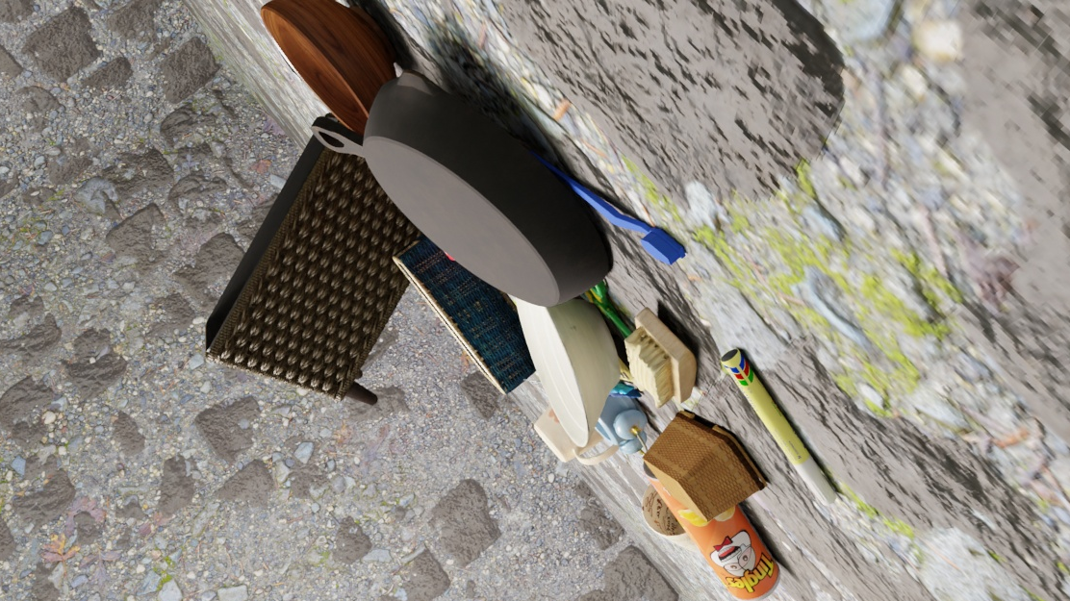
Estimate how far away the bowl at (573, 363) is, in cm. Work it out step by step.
Edges: (528, 302), (577, 446)
Actual span parallel to the image plane ~ 14.8 cm
Span in the image = sqrt((577 - 528)**2 + (446 - 302)**2) = 152 px
Focal length ~ 880 px
Distance = focal length * actual span / span in the image = 880 * 14.8 / 152 = 85.7 cm
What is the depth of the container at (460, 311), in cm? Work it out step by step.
Edges: (418, 239), (528, 376)
Actual span parallel to the image plane ~ 20.0 cm
Span in the image = sqrt((528 - 418)**2 + (376 - 239)**2) = 176 px
Distance = focal length * actual span / span in the image = 880 * 20.0 / 176 = 100.0 cm
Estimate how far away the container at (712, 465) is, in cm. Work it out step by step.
Edges: (676, 414), (750, 496)
Actual span parallel to the image plane ~ 10.0 cm
Span in the image = sqrt((750 - 676)**2 + (496 - 414)**2) = 110 px
Distance = focal length * actual span / span in the image = 880 * 10.0 / 110 = 80.0 cm
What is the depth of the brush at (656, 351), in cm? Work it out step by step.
Edges: (630, 334), (690, 396)
Actual span parallel to the image plane ~ 6.8 cm
Span in the image = sqrt((690 - 630)**2 + (396 - 334)**2) = 86 px
Distance = focal length * actual span / span in the image = 880 * 6.8 / 86 = 69.6 cm
